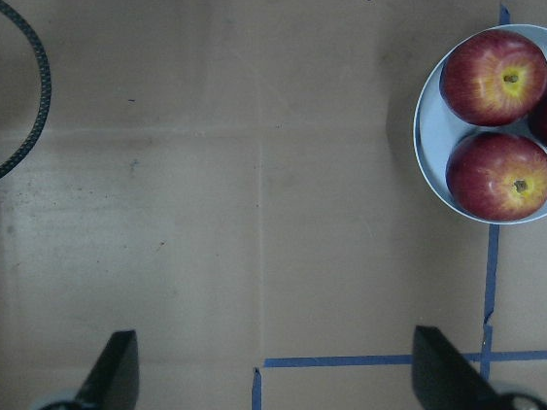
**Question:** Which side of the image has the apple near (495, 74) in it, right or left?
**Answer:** Right

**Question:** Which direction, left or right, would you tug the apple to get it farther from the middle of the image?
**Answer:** Right

